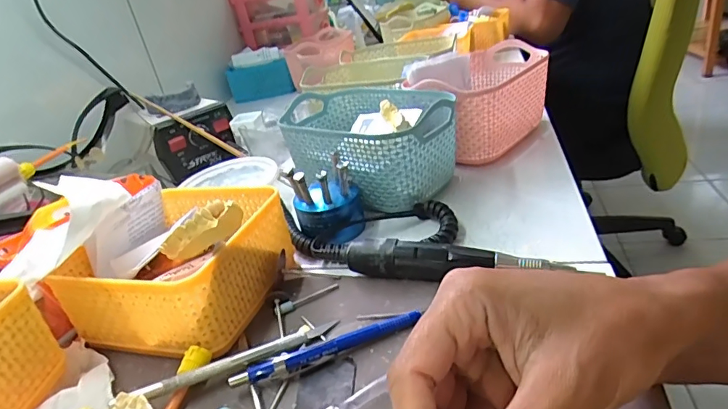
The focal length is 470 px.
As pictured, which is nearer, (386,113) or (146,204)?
(146,204)

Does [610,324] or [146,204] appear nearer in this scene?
[610,324]

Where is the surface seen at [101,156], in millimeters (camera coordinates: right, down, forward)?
(-306, -56, 546)

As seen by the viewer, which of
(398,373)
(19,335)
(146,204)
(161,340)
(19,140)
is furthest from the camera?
(19,140)

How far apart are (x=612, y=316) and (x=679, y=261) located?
177.6 centimetres

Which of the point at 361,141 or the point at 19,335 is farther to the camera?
the point at 361,141

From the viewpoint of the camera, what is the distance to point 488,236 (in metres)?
0.380

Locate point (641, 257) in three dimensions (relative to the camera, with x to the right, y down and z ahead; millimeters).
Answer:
(950, 183, 1609)

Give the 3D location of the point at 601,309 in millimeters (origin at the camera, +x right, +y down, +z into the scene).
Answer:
(90, 40, 179)

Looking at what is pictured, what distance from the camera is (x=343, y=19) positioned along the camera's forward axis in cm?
162.0

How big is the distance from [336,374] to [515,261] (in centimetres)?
14.4

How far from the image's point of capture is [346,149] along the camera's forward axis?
0.418m

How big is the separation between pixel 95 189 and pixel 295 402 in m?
0.207

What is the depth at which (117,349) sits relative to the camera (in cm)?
32.5

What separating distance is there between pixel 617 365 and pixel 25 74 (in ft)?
2.529

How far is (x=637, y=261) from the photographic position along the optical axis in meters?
1.609

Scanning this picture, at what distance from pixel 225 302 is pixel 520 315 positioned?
7.74 inches

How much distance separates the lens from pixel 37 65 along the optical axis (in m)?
0.642

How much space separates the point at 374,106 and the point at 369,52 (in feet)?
1.052

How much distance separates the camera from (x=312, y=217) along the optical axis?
0.398m

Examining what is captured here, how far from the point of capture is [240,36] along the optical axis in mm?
1086

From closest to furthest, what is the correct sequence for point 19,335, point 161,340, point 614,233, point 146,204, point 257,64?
1. point 19,335
2. point 161,340
3. point 146,204
4. point 257,64
5. point 614,233

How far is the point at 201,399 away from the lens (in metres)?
0.279
